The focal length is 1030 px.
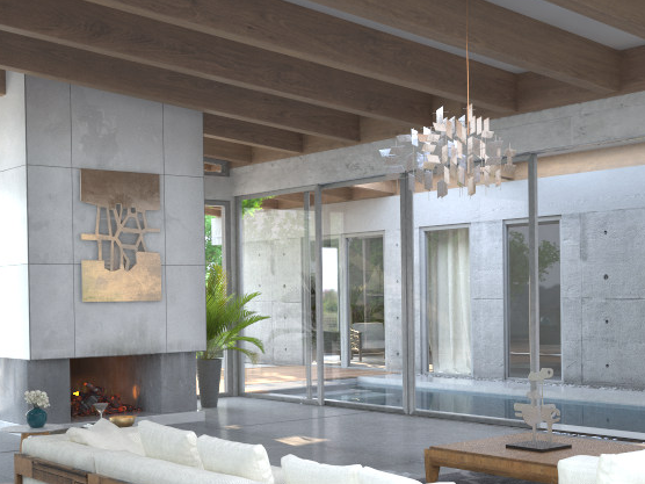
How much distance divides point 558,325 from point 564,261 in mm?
953

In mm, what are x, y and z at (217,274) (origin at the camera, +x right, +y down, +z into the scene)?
(-1302, 406, 12747)

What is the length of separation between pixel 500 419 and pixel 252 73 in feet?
14.0

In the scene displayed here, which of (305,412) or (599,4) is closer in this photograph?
(599,4)

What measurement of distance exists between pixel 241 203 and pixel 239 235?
1.40ft

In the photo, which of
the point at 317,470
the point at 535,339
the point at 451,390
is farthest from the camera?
the point at 451,390

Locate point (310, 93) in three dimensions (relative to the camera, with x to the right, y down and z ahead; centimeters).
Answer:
(-12, -143, 1010)

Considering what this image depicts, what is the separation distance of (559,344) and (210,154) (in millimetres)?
5872

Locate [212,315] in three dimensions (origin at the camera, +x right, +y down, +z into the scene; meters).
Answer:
(-1.34, 0.89, 12.51)

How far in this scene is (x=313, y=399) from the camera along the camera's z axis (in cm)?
1275

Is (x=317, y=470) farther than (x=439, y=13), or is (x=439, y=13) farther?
(x=439, y=13)

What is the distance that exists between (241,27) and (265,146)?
14.6 ft

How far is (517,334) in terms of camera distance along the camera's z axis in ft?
34.0

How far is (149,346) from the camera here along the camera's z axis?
10852mm

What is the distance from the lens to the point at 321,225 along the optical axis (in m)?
12.8

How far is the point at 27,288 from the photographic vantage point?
1007 cm

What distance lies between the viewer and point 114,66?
10.1 m

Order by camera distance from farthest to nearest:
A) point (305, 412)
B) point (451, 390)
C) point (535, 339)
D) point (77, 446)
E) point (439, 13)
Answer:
point (305, 412) > point (451, 390) > point (535, 339) > point (439, 13) > point (77, 446)

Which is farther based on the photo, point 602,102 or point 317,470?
point 602,102

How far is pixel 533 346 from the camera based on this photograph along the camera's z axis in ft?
33.5

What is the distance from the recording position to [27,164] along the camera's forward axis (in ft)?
33.2

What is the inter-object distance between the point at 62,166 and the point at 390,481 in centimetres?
724

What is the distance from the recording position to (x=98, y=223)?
34.5 ft
